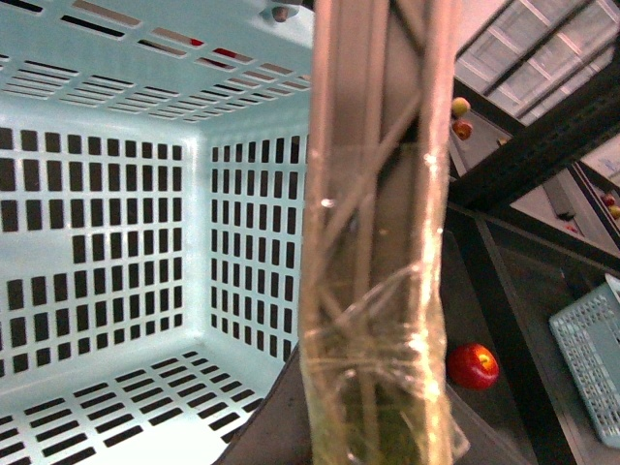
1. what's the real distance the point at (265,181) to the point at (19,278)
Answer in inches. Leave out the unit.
7.3
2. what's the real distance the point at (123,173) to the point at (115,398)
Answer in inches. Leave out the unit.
6.8
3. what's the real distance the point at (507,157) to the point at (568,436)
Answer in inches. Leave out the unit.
24.2
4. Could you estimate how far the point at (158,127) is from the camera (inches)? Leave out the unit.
12.6
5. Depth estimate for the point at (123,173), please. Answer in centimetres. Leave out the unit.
31.1
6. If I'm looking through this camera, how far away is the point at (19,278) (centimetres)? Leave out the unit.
26.7
